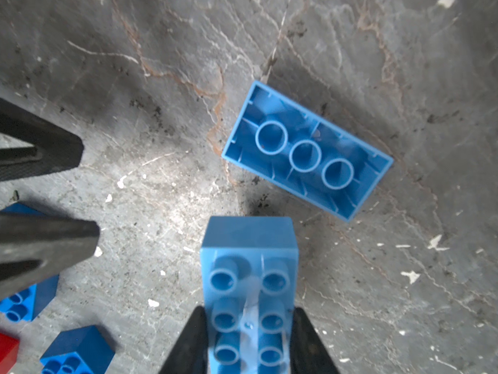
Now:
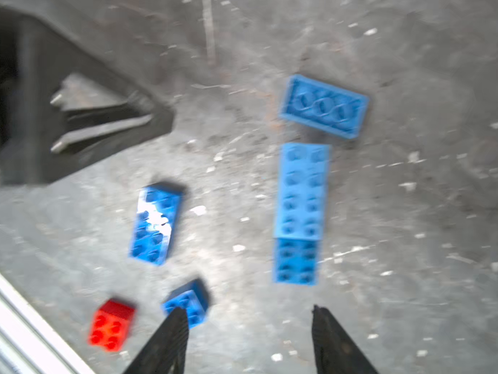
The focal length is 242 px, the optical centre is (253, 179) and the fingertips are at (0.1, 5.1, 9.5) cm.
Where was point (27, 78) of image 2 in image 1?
out of view
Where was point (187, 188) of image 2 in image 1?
[70, 217]
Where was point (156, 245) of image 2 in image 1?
[17, 303]
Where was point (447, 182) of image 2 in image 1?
[469, 282]
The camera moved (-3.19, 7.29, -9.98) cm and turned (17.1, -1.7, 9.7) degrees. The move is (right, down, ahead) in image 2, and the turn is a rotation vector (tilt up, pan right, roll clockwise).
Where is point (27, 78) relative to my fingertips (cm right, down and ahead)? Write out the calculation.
Same point in image 1: out of view, so can't triangulate
Estimated depth ≈ 10.0 cm
Right of the camera ≈ -9.3 cm
Down from the camera ≈ -3.9 cm
From the fingertips = (right, down, depth) - fingertips = (-9.3, -3.9, 10.0) - (0.1, 5.1, 9.5) = (-9.4, -9.0, 0.5) cm
Between the fingers? no
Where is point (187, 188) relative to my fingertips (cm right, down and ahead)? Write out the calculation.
Same point in image 1: (70, 217)
Lens distortion: small
With the camera's turn undone = (70, 217) rotated by (-17.1, 1.7, -9.7) degrees = (76, 329)
Disparity in y = 329 - 188 = 141 px
Pixels from centre = 329 - 179 = 150 px
Depth = (focal length × move down - pixels from centre × move ahead) / disparity = (242 × 7.29 - 150 × (-9.98)) / 141 = (1764.18 - (-1497)) / 141 = 3261.18 / 141 = 23.1 cm
Right of the camera ≈ -6.3 cm
Down from the camera ≈ 0.7 cm
From the fingertips = (right, down, depth) - fingertips = (-6.3, 0.7, 23.1) - (0.1, 5.1, 9.5) = (-6.4, -4.4, 13.6) cm
Between the fingers? no
